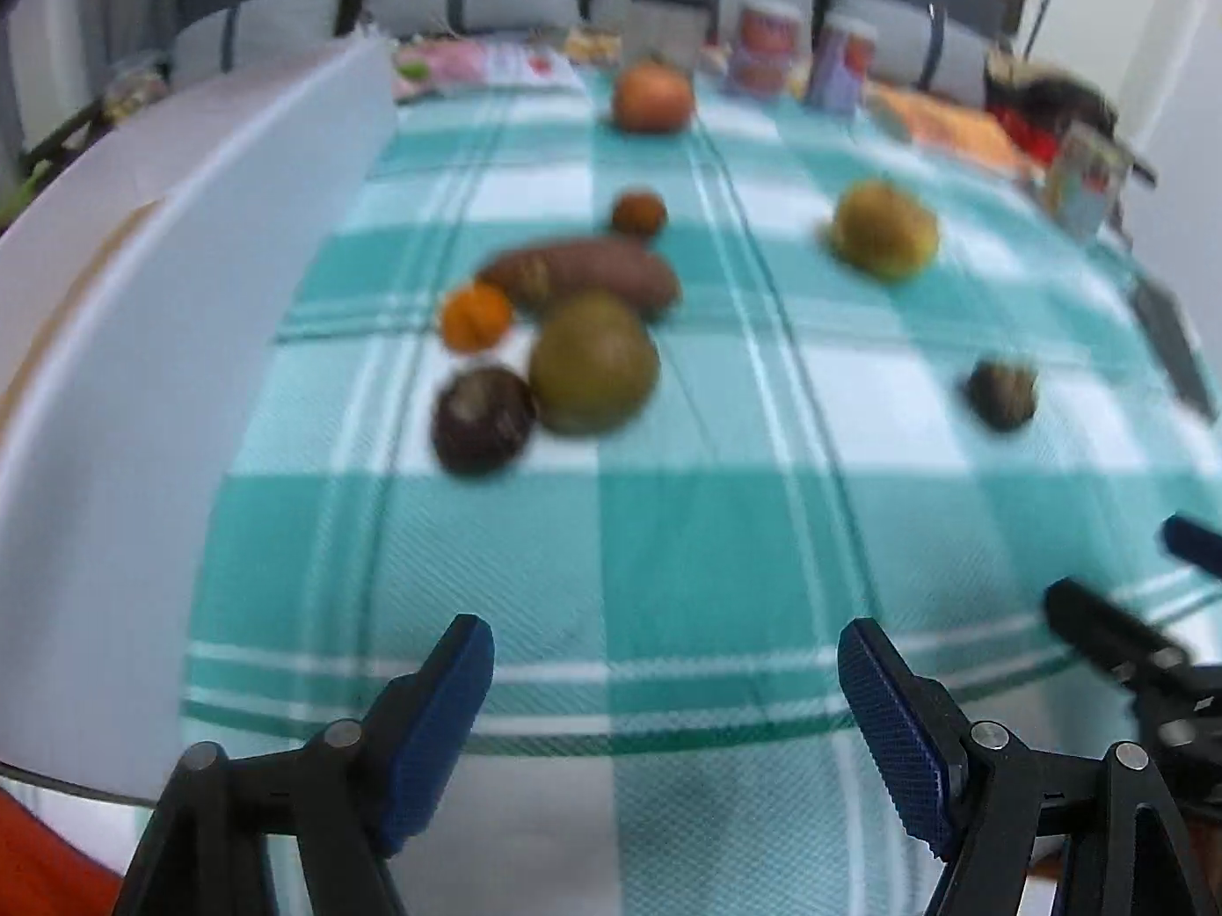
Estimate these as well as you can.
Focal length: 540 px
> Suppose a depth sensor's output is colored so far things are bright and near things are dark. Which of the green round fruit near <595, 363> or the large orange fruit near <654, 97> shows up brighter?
The large orange fruit.
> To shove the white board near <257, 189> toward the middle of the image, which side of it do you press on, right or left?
Left.
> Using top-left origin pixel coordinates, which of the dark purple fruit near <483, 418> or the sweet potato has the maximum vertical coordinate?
The dark purple fruit.
